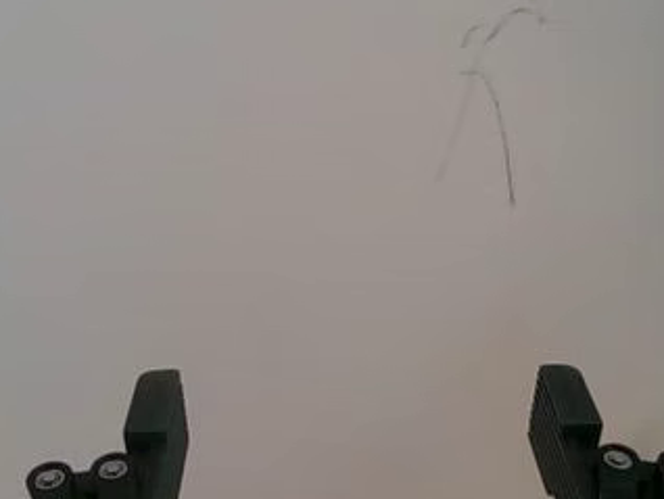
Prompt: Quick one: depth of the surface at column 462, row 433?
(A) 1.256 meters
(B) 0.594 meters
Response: (B) 0.594 meters

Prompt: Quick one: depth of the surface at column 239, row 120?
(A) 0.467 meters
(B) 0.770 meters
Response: (A) 0.467 meters

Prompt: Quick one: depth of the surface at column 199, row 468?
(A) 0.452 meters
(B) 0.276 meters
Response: (A) 0.452 meters

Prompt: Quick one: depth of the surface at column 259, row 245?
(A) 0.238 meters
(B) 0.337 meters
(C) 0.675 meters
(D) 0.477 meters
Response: (D) 0.477 meters

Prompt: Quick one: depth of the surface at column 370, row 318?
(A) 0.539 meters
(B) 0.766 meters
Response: (A) 0.539 meters

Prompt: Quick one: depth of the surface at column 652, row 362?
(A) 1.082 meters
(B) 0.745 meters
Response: (B) 0.745 meters

